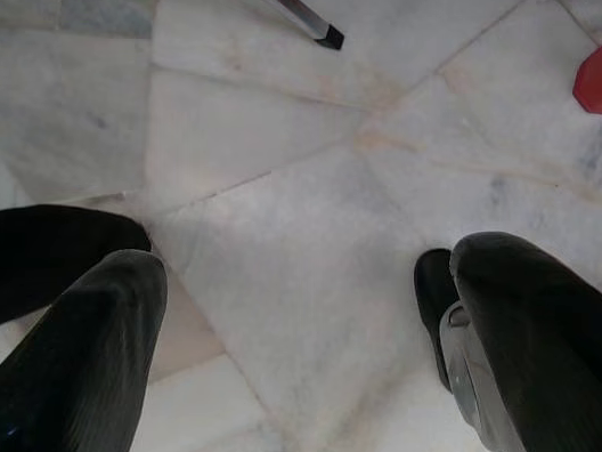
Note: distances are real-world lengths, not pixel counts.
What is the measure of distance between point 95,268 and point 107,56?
72.5 cm

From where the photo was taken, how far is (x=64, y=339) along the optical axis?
62 millimetres

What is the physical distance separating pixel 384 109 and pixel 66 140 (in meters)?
0.49

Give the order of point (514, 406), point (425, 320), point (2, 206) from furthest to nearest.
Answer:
point (2, 206) → point (425, 320) → point (514, 406)

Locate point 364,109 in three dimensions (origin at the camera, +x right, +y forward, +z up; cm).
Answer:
(8.5, 64.3, 15.9)

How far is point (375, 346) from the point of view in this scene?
2.067ft

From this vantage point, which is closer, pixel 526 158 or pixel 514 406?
pixel 514 406

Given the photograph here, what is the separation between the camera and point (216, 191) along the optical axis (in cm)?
67.2

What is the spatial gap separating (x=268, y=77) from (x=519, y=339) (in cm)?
63.4

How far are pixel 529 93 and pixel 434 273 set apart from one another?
266 millimetres

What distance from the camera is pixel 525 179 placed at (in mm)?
614

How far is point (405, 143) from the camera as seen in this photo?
2.082 ft

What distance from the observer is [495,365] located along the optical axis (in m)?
0.09

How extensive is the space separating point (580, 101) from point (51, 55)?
766mm

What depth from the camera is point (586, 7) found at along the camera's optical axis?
0.61m

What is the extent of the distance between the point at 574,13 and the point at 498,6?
0.09m

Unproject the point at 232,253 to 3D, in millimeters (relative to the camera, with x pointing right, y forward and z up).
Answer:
(-100, 665, -40)

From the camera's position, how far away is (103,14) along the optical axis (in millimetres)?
709

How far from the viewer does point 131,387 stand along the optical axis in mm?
77

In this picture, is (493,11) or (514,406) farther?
(493,11)

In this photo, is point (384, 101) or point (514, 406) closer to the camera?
point (514, 406)

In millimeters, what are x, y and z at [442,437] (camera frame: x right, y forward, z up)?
(188, 615, -281)

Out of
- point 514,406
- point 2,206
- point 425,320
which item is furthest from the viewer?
point 2,206
